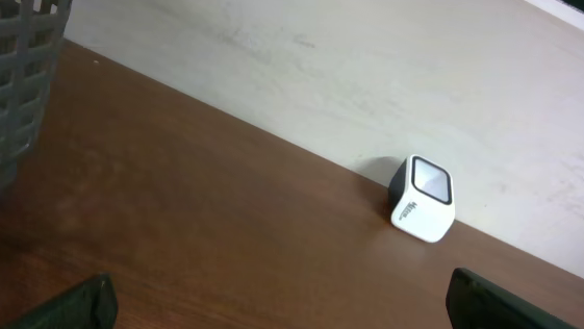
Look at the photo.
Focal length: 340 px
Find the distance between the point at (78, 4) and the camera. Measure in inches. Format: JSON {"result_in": 22.6}
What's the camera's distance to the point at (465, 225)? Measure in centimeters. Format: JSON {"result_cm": 67.9}
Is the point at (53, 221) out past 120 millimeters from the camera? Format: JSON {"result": true}
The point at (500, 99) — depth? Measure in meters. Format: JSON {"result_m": 0.574}
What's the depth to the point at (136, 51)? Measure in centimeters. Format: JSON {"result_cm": 60.1}
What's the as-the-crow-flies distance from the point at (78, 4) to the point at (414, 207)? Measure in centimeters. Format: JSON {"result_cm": 65.7}
